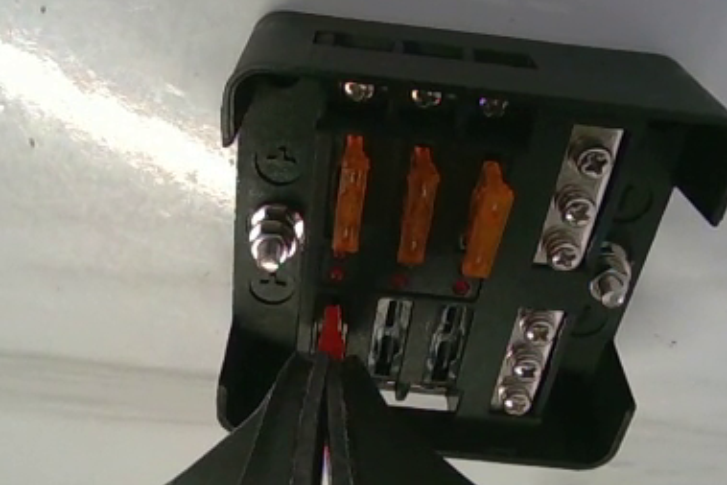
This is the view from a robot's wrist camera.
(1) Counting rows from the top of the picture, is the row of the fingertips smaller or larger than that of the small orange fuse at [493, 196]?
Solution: larger
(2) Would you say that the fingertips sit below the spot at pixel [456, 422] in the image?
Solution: no
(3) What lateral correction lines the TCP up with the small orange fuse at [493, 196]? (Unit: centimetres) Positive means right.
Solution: 3.4
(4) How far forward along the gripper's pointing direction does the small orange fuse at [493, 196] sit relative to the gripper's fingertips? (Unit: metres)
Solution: 0.018
